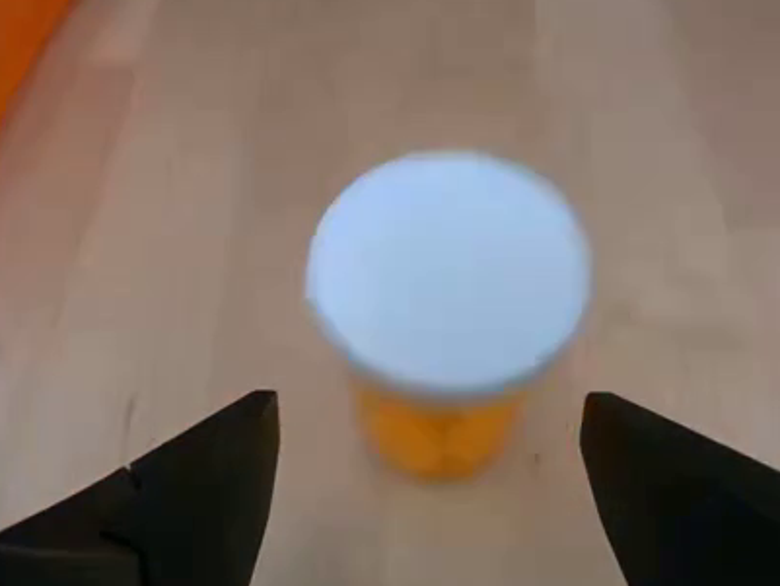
how wide the white cap seen at (450,250) is? Report lengths in centimeters.
Just about 4.6 centimetres.
